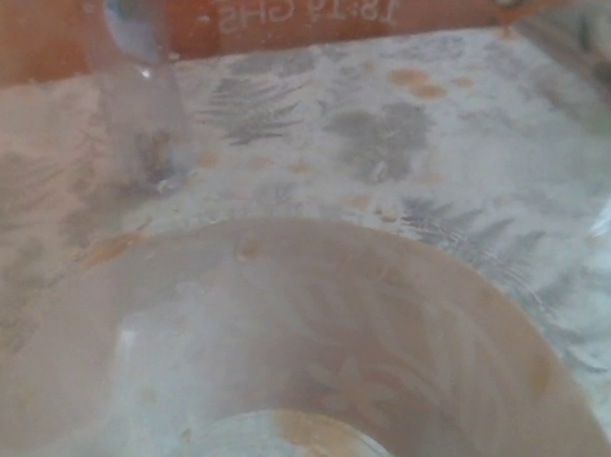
Of point [206, 94] and point [479, 226], the more remote from the camera is point [206, 94].
Point [556, 78] and point [486, 189] differ in depth, and the closer of them is point [486, 189].
From the lens, point [610, 154] is about 370 millimetres away.
Along the camera's viewing axis, point [237, 89] is 509 millimetres out.
